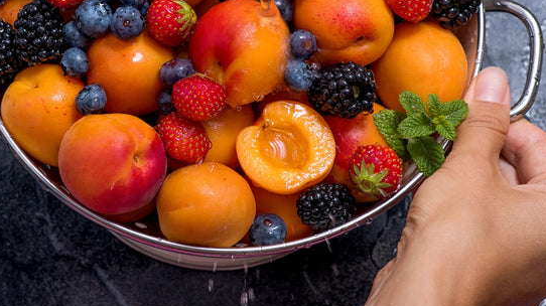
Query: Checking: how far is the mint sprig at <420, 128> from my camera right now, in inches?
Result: approximately 21 in
